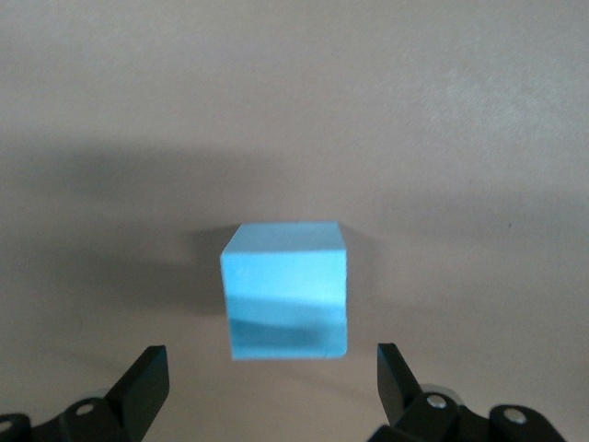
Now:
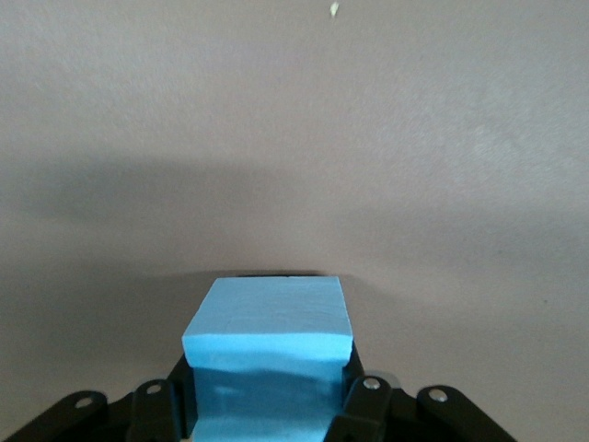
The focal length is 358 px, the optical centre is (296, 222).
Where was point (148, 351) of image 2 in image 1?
[170, 274]
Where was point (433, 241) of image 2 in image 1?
[412, 173]
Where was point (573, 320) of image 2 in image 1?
[534, 241]
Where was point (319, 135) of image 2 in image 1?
[312, 81]
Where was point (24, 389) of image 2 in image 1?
[68, 308]
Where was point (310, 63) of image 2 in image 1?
[303, 16]
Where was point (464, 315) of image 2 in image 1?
[440, 238]
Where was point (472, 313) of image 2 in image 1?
[447, 236]
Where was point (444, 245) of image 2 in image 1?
[422, 176]
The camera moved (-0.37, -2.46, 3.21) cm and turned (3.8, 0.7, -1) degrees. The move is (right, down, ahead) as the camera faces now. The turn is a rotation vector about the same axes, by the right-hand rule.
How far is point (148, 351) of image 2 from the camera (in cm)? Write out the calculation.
Same point in image 1: (170, 274)
Lens distortion: small
Without the rotation = (170, 274) rotated by (-3.8, -0.7, 1) degrees = (162, 297)
Shift in y = 297 - 351 = -54 px
Pixels from centre = 297 - 222 = 75 px
Depth = (focal length * move down - pixels from centre * move ahead) / shift = (358 * (-2.46) - 75 * 3.21) / (-54) = (-880.68 - 240.75) / (-54) = -1121.43 / (-54) = 20.8 cm
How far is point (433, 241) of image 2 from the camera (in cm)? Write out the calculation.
Same point in image 1: (412, 173)
Lens distortion: small
Without the rotation = (412, 173) rotated by (-3.8, -0.7, 1) degrees = (407, 199)
Shift in y = 199 - 241 = -42 px
Pixels from centre = 199 - 222 = -23 px
Depth = (focal length * move down - pixels from centre * move ahead) / shift = (358 * (-2.46) - (-23) * 3.21) / (-42) = (-880.68 - (-73.83)) / (-42) = -806.85 / (-42) = 19.2 cm
